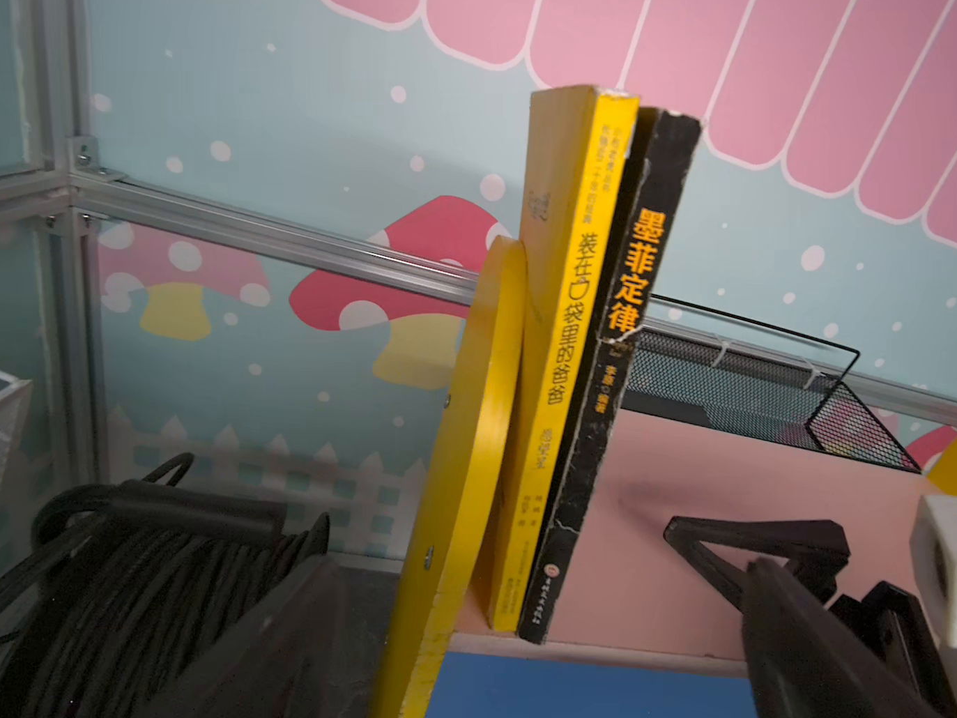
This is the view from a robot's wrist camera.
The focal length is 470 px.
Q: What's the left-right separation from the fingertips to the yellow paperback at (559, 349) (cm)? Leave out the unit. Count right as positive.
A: 0.8
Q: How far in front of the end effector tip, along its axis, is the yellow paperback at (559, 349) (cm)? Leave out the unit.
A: 7.6
